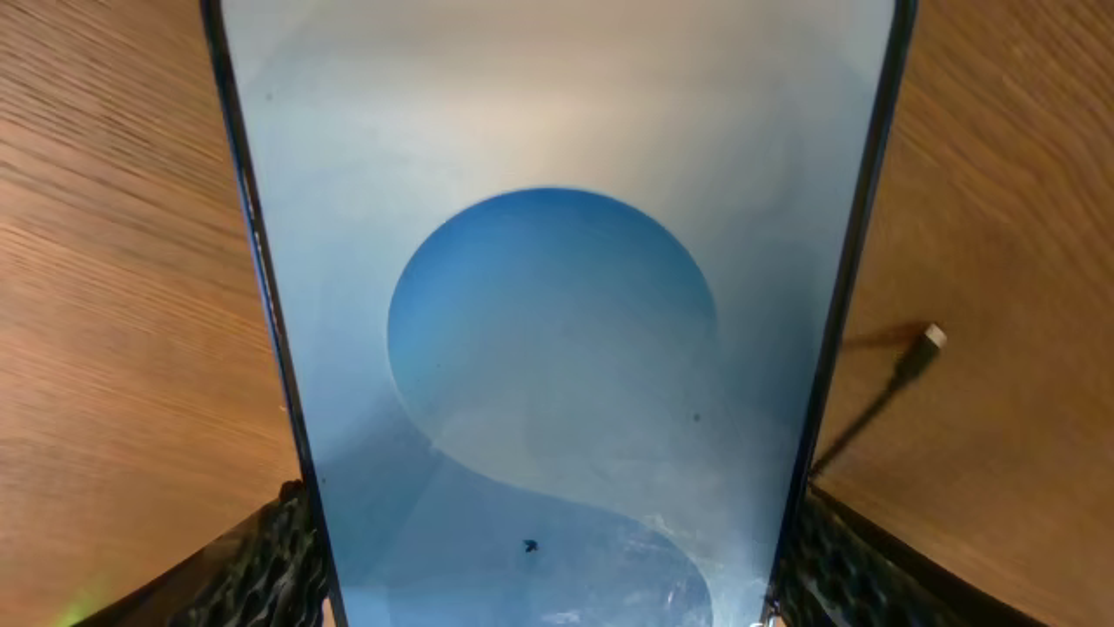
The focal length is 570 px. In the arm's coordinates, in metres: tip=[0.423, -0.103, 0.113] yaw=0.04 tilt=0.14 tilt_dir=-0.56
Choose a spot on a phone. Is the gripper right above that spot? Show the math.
Phone: pixel (559, 180)
Spot straight below the gripper: (552, 514)
Gap right in the picture ≈ 0.001 m
Gap up in the picture ≈ 0.057 m
Picture right, in the arm's axes = (cos(yaw), sin(yaw)) = (cos(0.04), sin(0.04)) = (0.999, 0.040)
Picture up, in the arm's axes = (-sin(yaw), cos(yaw)) = (-0.040, 0.999)
Move = gap right × picture right + gap up × picture up = 0.001 × (0.999, 0.040) + 0.057 × (-0.040, 0.999) = (-0.001, 0.057) m
New position = tip + move = (0.423, -0.103) + (-0.001, 0.057) = (0.422, -0.046) m
Length of the move = √((-0.001)² + 0.057²) = 0.057 m
Lined up (within 0.02 m)? 0.057 ≥ 0.02, so no
